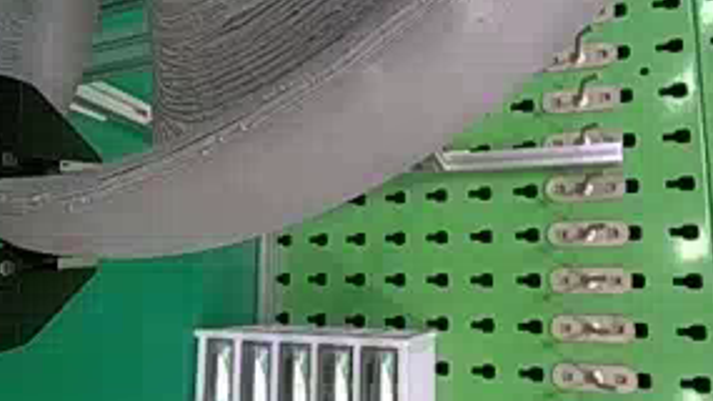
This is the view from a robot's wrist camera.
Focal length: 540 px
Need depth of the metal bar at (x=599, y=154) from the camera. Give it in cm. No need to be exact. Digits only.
55
